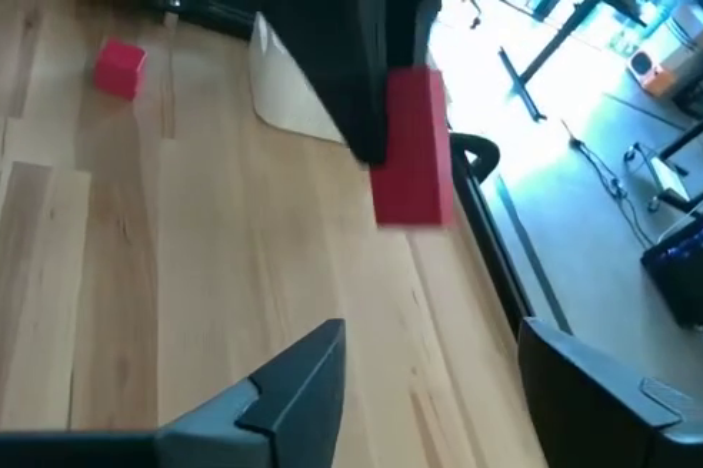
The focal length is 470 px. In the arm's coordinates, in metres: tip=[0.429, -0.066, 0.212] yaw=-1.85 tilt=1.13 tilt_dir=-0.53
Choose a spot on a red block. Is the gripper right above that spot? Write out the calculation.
Red block: pixel (119, 63)
Going straight down, the gripper lands: below the picture
Error right in the picture ≈ -0.164 m
Error up in the picture ≈ 0.295 m
Picture right, in the arm's axes = (cos(yaw), sin(yaw)) = (cos(-1.85), sin(-1.85)) = (-0.276, -0.961)
Picture up, in the arm's axes = (-sin(yaw), cos(yaw)) = (0.961, -0.276)
Move = error right * picture right + error up * picture up = -0.164 * (-0.276, -0.961) + 0.295 * (0.961, -0.276) = (0.329, 0.076) m
Target = tip + move = (0.429, -0.066) + (0.329, 0.076) = (0.758, 0.010) m
Distance to move = sqrt(0.329^2 + 0.076^2) = 0.338 m
Lined up (within 0.02 m)? 0.338 >= 0.02, so no
